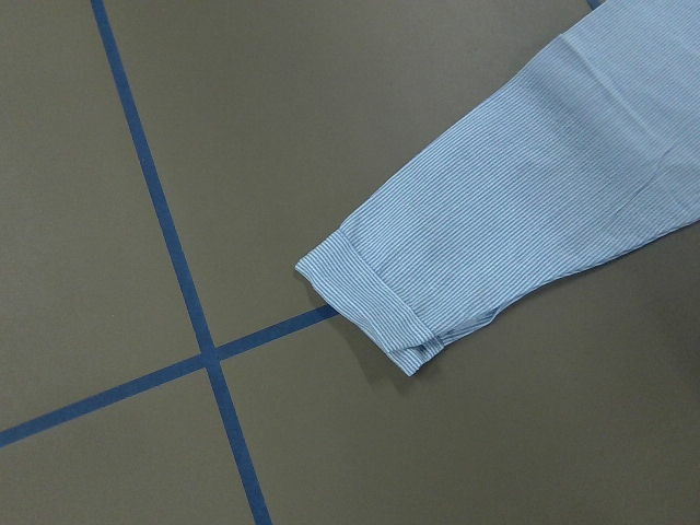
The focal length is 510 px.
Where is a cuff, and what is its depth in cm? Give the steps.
Pixel: (336, 270)
Endpoints: (316, 247), (422, 363)
Apparent size = sqrt((422 - 316)**2 + (363 - 247)**2) = 157 px
Actual size ~ 11.1 cm
Depth = focal length * actual size / apparent size = 510 * 11.1 / 157 = 36.1 cm
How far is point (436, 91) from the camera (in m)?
0.414
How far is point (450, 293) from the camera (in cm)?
36.3
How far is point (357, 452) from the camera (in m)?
0.339
